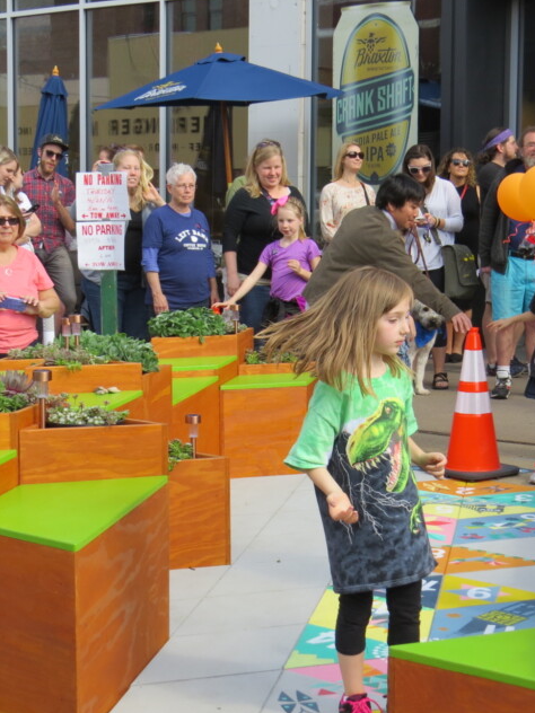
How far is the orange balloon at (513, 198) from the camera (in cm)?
782.8
